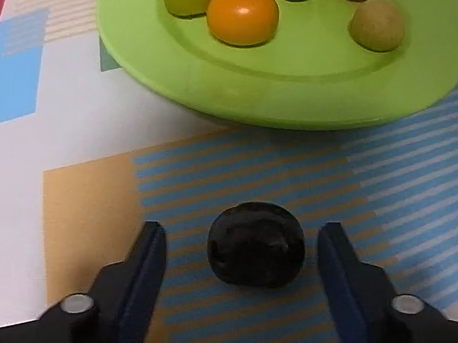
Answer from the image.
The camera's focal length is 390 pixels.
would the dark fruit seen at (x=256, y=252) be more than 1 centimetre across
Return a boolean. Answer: True
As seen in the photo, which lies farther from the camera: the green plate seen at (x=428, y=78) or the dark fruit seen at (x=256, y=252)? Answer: green plate
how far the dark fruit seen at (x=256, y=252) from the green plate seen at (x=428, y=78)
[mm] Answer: 117
